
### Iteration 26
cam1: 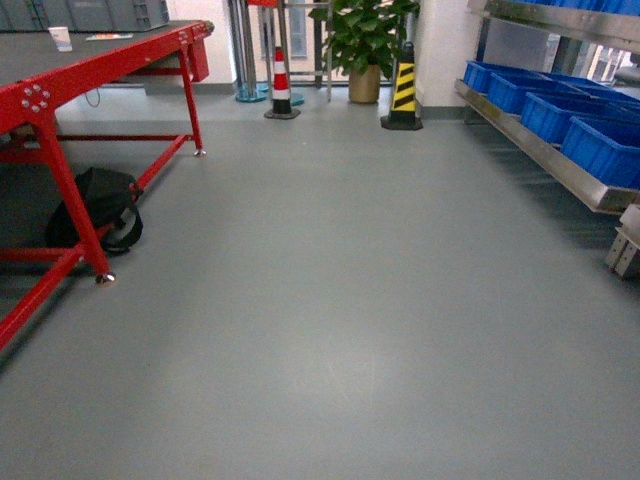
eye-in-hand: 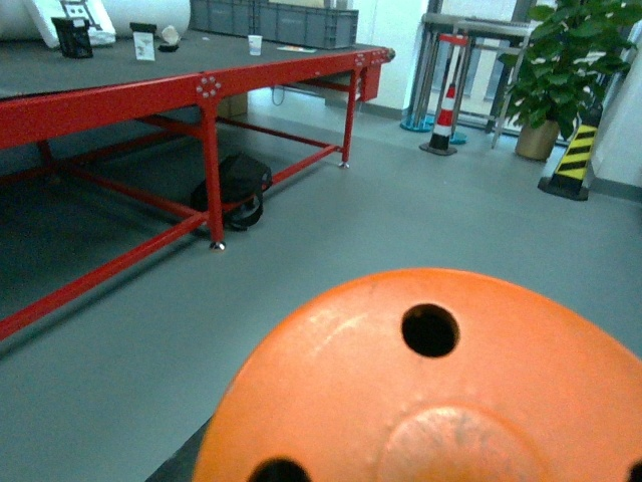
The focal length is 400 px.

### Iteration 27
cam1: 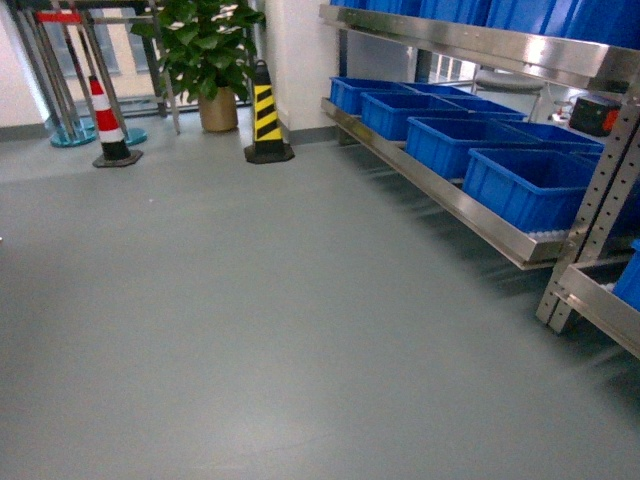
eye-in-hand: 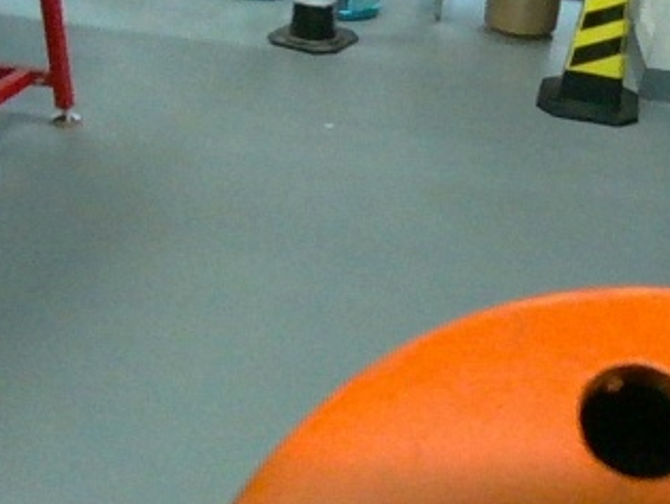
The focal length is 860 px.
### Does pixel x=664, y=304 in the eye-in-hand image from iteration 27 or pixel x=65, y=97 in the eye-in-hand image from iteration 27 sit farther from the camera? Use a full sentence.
Looking at pixel x=664, y=304 in the eye-in-hand image from iteration 27 and pixel x=65, y=97 in the eye-in-hand image from iteration 27, the one further back is pixel x=65, y=97 in the eye-in-hand image from iteration 27.

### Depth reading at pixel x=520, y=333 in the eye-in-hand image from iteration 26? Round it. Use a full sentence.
Looking through the camera, pixel x=520, y=333 in the eye-in-hand image from iteration 26 is about 8 centimetres away.

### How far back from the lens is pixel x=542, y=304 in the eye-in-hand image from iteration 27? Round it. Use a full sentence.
Pixel x=542, y=304 in the eye-in-hand image from iteration 27 appears at a camera distance of 9 centimetres.

